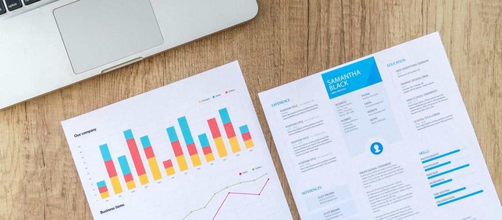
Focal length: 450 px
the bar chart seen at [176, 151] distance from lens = 50.0 cm
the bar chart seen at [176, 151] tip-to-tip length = 18.0 cm
